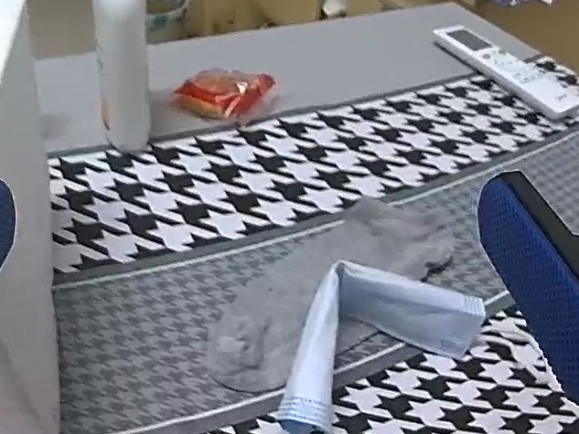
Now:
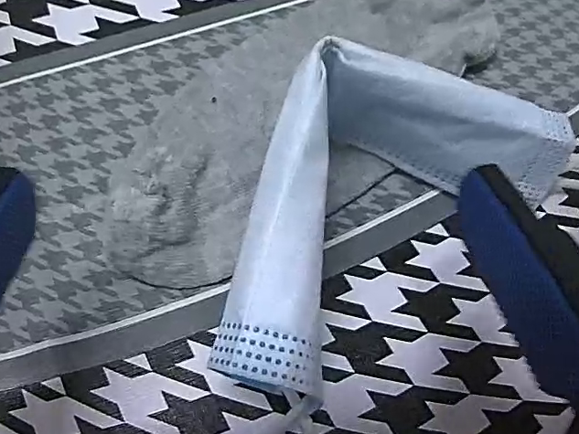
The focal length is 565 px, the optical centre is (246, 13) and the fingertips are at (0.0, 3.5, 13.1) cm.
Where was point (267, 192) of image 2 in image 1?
[307, 335]
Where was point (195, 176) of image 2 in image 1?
[262, 331]
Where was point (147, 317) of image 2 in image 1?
[233, 407]
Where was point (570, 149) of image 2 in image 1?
[488, 319]
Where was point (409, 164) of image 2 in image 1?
[386, 328]
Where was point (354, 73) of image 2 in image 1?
[355, 279]
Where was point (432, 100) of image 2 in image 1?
[402, 293]
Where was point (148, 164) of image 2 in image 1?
[236, 324]
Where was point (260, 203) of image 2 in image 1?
[302, 342]
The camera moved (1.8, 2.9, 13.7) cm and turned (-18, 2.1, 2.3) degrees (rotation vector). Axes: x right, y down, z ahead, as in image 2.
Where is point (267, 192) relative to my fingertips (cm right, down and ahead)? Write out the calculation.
In image 1: (307, 335)
Lens distortion: too large to triangulate
Estimated depth ≈ 12.4 cm
Right of the camera ≈ 0.5 cm
Down from the camera ≈ 4.1 cm
From the fingertips = (right, down, depth) − fingertips = (0.5, 4.1, 12.4) − (0.0, 3.5, 13.1) = (0.5, 0.6, -0.7) cm
Between the fingers? yes
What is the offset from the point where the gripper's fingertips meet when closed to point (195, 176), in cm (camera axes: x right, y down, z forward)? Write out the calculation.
In image 1: (262, 331)
Lens distortion: too large to triangulate
Estimated depth ≈ 16.0 cm
Right of the camera ≈ -1.5 cm
Down from the camera ≈ 4.8 cm
From the fingertips = (right, down, depth) − fingertips = (-1.5, 4.8, 16.0) − (0.0, 3.5, 13.1) = (-1.5, 1.3, 2.9) cm
Between the fingers? no
